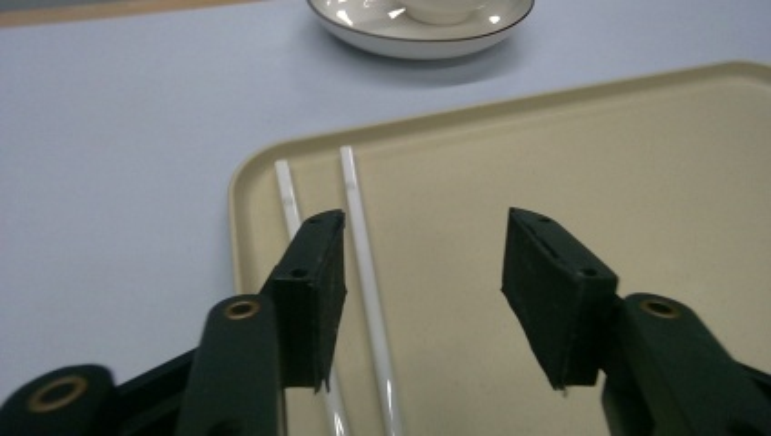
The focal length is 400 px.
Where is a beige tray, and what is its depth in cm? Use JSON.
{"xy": [635, 182], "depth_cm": 21.7}
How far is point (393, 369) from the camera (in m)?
0.15
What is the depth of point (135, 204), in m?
0.20
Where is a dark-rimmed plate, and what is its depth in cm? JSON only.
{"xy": [419, 26], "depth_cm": 31.9}
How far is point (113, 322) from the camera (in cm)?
16.2
